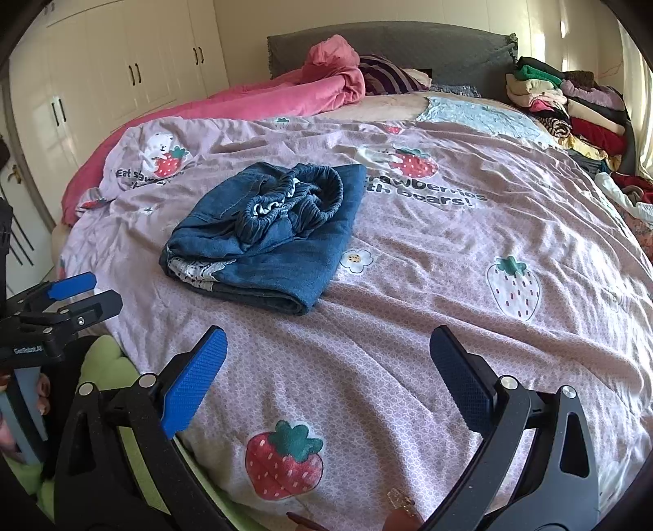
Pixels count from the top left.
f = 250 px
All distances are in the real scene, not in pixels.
1. What is the distance between pixel (448, 105) and pixel (467, 338), measured point to point? A rough figure will do.
43 inches
2. Which lies at the greater depth: pixel (294, 378) or pixel (448, 105)?
pixel (448, 105)
3. Depth of pixel (342, 201) from the viewer? A rough figure will do.
11 inches
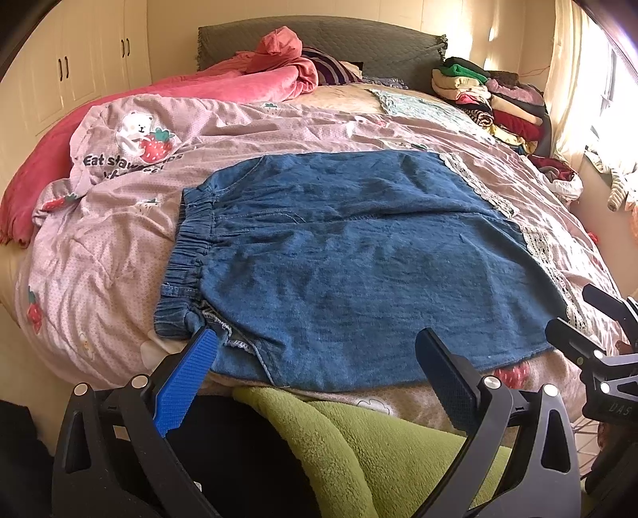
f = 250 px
4. What is the distance between pixel (475, 82) and pixel (319, 275), measured point to point? A rough figure will do.
76 inches
5. Which lies at the greater depth: pixel (250, 183) or pixel (436, 79)?
pixel (436, 79)
6. Depth of pixel (319, 275) from the viewer? A rough figure will do.
8 inches
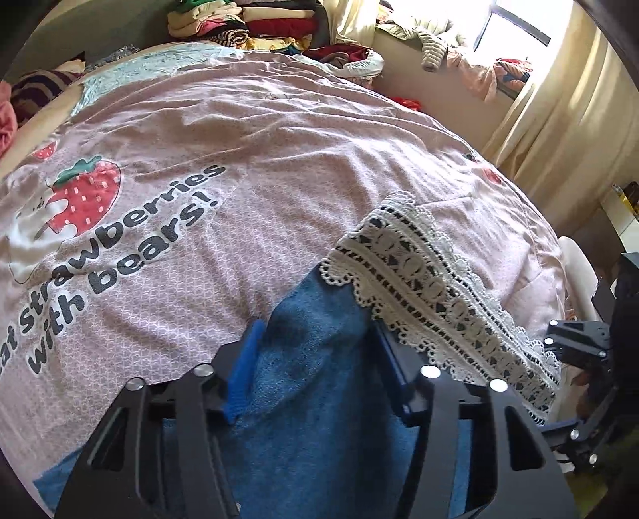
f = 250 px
7. What is the distance between pixel (374, 304) and pixel (471, 259), measured point to point? A rough figure will do.
4 inches
8. Which lies at the greater depth: pixel (271, 355) or pixel (195, 386)?
pixel (271, 355)
9. Depth of pixel (226, 151) from the viewer? A rough figure will do.
7 inches
